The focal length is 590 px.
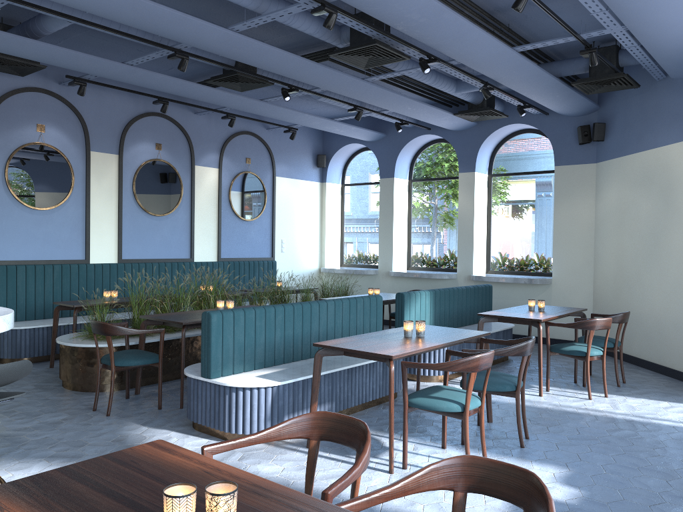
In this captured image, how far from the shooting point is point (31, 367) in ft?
8.58

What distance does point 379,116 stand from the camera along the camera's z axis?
31.4 feet

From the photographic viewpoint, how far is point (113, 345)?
224 inches

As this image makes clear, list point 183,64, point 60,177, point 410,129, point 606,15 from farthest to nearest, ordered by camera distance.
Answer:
point 410,129, point 60,177, point 183,64, point 606,15

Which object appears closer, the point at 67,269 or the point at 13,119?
the point at 13,119

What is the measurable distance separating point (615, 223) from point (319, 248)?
18.4ft

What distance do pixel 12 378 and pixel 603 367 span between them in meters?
5.22

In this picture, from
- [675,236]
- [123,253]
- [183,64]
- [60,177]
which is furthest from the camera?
[123,253]

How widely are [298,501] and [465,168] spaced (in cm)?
867

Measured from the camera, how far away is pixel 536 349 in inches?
335

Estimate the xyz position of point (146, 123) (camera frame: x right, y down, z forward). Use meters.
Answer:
(-2.87, -1.94, 8.69)

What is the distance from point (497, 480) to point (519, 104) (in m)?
7.39

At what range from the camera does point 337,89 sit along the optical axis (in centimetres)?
732

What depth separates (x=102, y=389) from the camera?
5.72 meters

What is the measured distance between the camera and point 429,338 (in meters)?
4.54

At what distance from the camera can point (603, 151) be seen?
8286 mm

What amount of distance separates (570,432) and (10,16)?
6.98 meters

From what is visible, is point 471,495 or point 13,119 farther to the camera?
point 13,119

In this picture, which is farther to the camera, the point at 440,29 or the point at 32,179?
the point at 32,179

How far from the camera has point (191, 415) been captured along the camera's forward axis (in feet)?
15.0

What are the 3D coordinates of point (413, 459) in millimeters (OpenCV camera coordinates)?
(493, 1395, 4063)

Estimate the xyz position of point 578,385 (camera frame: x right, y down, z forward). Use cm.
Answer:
(253, 138, 632)

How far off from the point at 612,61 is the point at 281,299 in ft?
16.4
